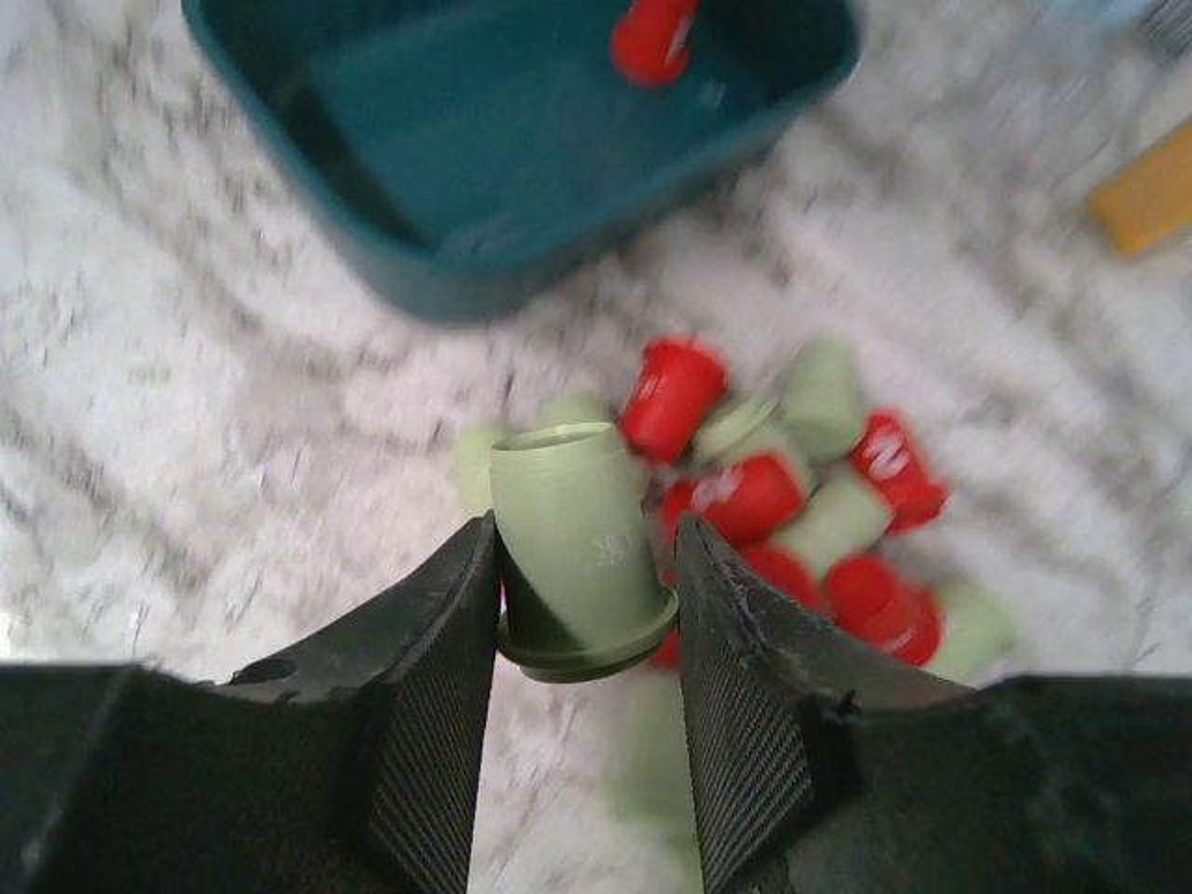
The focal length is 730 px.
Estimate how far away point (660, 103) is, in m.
0.34
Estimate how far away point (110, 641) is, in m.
0.23
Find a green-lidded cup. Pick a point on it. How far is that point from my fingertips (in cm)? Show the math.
Where the fingertips would meet: at (571, 539), depth ≈ 14.9 cm
Green-lidded cup: at (589, 609), depth ≈ 12.8 cm
Forward = object depth − fingertip depth = 12.8 − 14.9 = -2.1 cm
Right of the fingertips ≈ 0.4 cm
Down from the fingertips ≈ 1.0 cm
Total distance = √(forward² + right² + down²) = √((-2.1)² + 0.4² + 1.0²) = 2.4 cm
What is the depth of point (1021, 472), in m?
0.33
